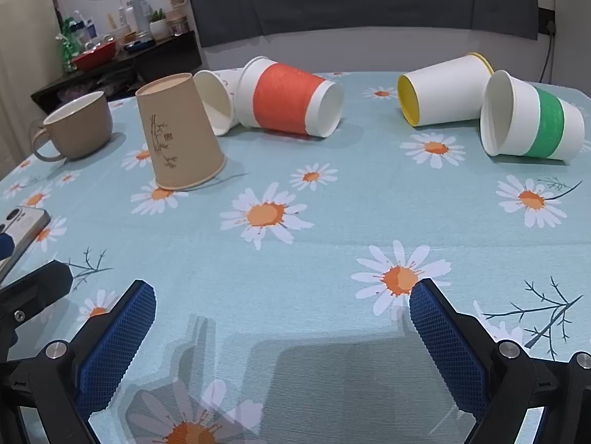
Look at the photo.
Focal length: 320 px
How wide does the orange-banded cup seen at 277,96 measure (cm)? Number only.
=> 6.1
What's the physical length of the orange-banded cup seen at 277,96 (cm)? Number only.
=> 10.4
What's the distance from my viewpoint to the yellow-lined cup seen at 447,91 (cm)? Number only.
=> 25.4
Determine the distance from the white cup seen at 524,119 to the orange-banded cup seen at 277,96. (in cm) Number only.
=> 21.4
